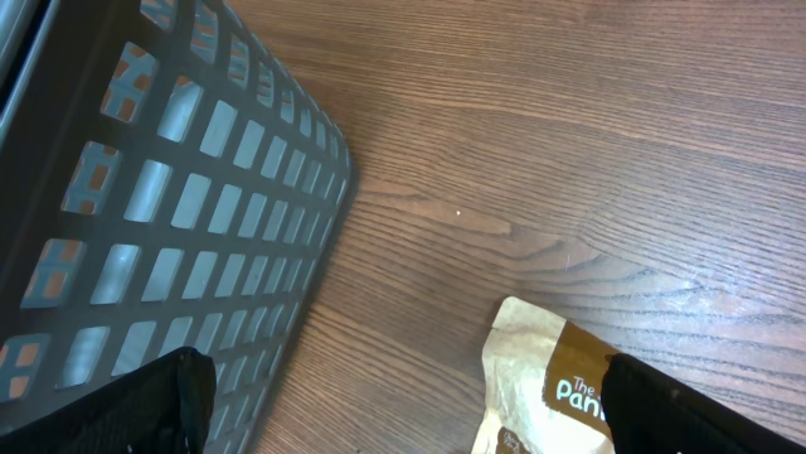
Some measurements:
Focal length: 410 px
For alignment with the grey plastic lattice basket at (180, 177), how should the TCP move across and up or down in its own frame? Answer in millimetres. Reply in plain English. About 98mm left and 13mm up.
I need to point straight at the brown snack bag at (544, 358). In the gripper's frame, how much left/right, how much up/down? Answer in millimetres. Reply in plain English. It's 91mm right and 118mm down in the gripper's frame.
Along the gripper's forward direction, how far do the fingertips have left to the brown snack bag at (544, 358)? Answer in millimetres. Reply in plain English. The brown snack bag at (544, 358): 127mm.
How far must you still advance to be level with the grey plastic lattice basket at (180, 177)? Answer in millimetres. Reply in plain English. Approx. 100mm.
